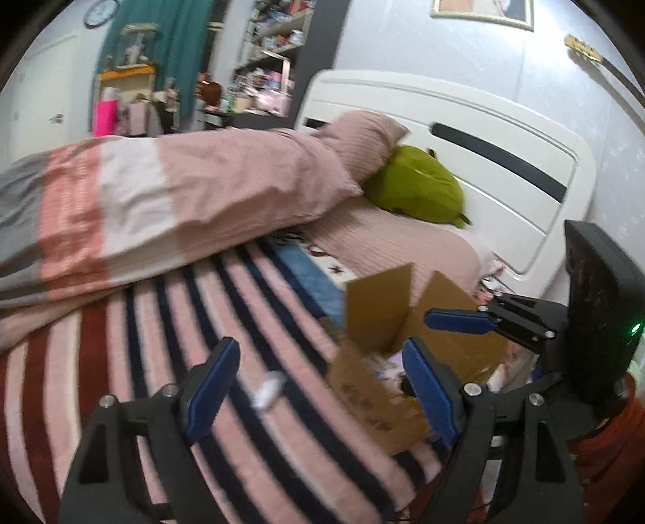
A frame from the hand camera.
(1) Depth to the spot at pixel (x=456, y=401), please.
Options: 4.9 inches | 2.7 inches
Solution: 2.7 inches
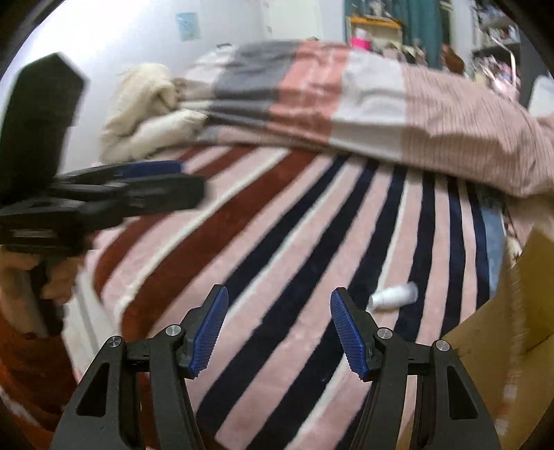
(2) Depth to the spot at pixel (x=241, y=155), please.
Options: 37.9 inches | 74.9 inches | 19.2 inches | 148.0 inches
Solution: 19.2 inches
